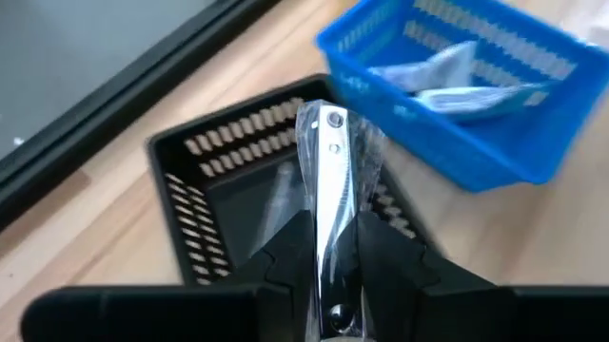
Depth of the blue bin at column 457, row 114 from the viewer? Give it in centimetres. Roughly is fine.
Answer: 21 cm.
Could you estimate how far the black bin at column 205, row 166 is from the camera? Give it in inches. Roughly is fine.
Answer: Maybe 8 in.
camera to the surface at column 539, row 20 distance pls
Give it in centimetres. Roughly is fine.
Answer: Its depth is about 20 cm.
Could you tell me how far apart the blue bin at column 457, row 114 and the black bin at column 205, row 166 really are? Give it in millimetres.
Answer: Approximately 172 mm.
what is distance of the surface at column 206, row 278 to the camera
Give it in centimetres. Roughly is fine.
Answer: Somewhere near 15 cm.
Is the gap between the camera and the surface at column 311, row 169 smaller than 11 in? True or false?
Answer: true
